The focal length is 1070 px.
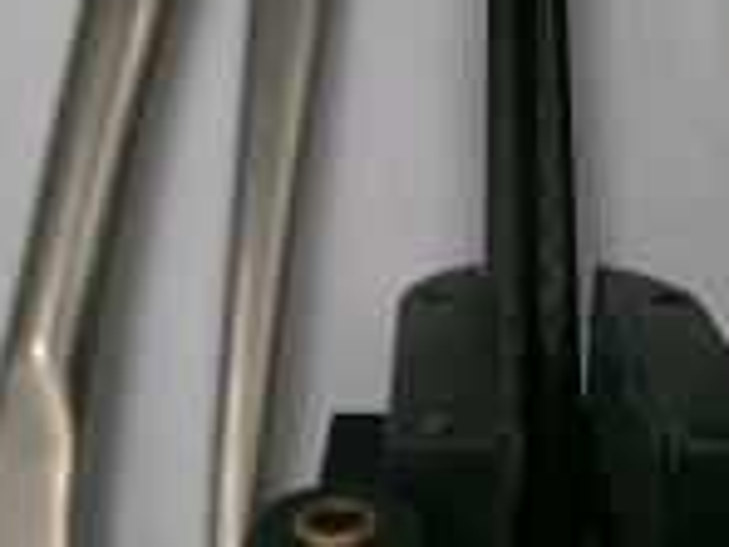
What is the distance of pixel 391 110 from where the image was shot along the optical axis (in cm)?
13.3

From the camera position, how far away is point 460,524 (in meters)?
0.070

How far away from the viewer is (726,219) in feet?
0.405

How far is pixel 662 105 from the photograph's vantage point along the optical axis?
13.0 cm

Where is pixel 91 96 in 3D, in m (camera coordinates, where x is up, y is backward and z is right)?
(0.021, -0.132, -0.033)

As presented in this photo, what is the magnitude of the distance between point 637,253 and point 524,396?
3.7 cm

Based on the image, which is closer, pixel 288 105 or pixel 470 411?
pixel 470 411

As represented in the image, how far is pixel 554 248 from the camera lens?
0.099 m

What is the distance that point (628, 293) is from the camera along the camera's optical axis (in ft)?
0.293

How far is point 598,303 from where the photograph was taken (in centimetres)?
9.0

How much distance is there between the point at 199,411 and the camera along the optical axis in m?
0.119

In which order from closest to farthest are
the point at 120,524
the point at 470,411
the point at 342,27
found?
the point at 470,411, the point at 120,524, the point at 342,27

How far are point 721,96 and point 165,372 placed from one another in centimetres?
7.4

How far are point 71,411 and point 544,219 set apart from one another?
5.5 cm

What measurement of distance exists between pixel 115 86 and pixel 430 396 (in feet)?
0.241

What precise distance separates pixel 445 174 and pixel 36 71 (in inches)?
2.15

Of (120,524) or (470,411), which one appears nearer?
(470,411)

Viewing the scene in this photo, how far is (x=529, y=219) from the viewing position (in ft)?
0.334

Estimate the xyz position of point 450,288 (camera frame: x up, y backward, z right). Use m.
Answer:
(-0.001, -0.094, 0.008)

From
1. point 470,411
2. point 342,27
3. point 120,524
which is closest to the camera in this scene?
point 470,411

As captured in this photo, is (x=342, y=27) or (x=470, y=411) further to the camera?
(x=342, y=27)

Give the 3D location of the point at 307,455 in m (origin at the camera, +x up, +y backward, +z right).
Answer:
(-0.020, -0.117, -0.006)
